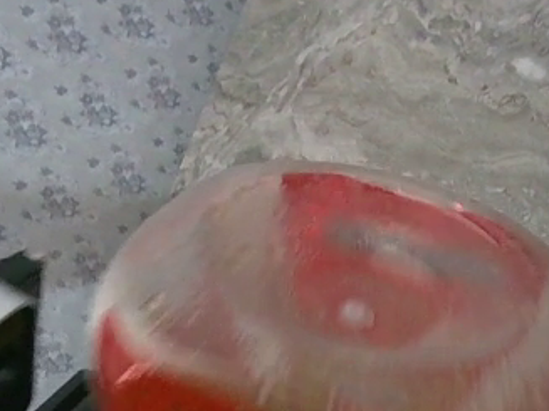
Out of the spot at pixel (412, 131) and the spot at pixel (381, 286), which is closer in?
spot at pixel (381, 286)
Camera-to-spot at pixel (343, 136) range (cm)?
57.4
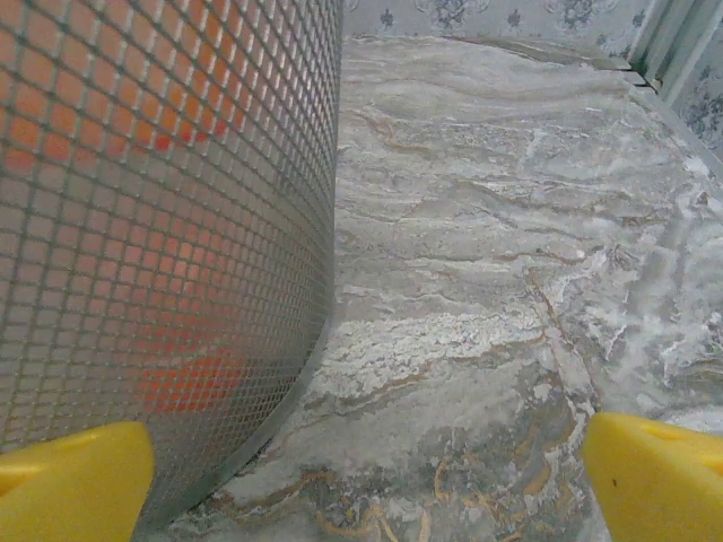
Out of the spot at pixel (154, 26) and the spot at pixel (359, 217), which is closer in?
spot at pixel (154, 26)
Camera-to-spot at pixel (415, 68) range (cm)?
36.2
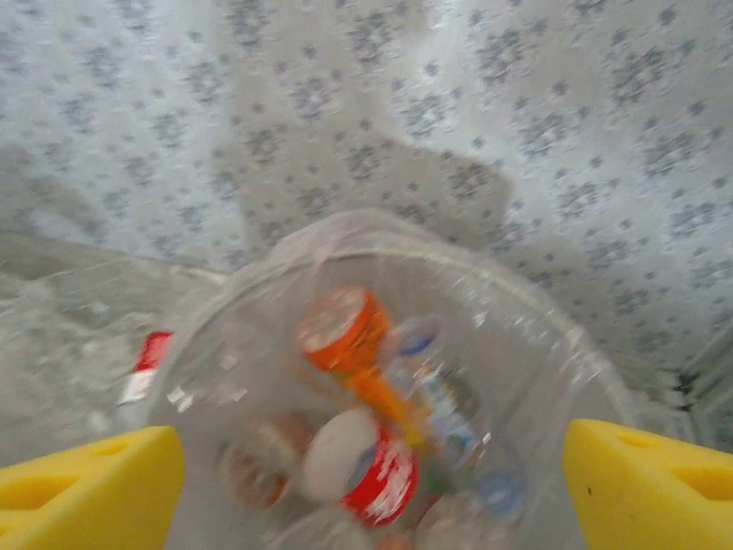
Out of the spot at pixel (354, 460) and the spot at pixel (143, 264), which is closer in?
spot at pixel (354, 460)
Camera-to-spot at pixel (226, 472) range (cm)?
31.0
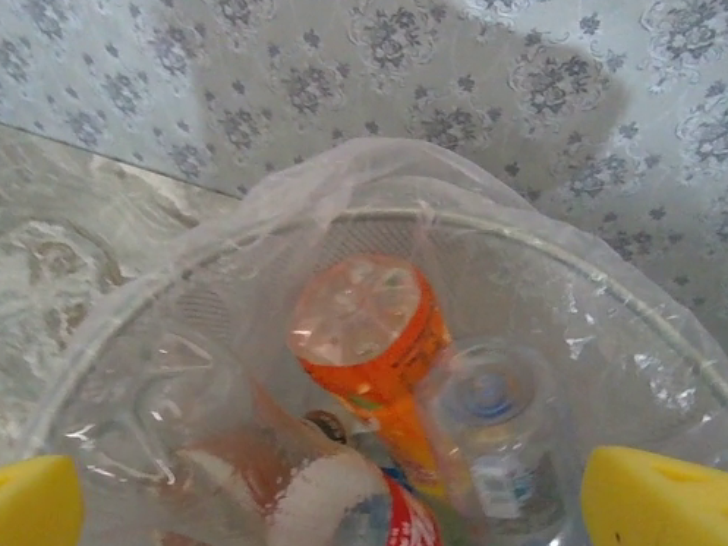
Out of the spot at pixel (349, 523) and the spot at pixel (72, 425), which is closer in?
spot at pixel (72, 425)
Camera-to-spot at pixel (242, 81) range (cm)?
45.9
